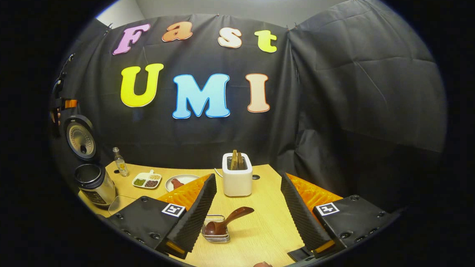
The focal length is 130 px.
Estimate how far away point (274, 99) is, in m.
0.93
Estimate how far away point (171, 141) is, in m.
0.73
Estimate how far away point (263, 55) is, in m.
0.89
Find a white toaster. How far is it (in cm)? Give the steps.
Position in the image: (237, 179)
Edge pixels: (222, 174), (252, 174)
Size in the image = 252 - 222 = 30 px
True size ≈ 11.6 cm
Depth = focal length · true size / size in the image = 130 · 11.6 / 30 = 50.3 cm
